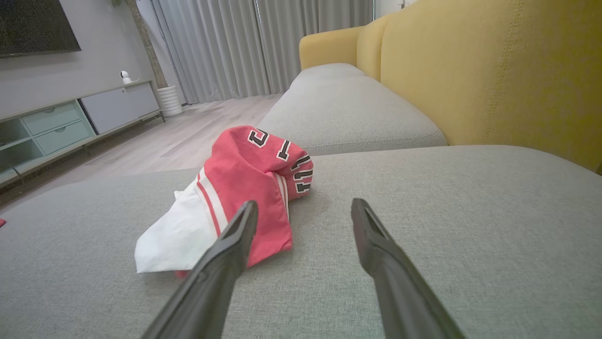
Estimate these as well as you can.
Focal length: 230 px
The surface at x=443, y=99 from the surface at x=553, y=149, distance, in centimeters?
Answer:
approximately 27 cm
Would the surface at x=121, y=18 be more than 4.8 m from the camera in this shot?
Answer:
no
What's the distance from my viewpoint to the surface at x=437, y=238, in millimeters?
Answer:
approximately 215 mm
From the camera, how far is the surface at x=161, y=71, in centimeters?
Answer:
approximately 297 cm
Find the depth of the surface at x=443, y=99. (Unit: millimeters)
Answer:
approximately 617 mm
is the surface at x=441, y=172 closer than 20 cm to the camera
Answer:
no
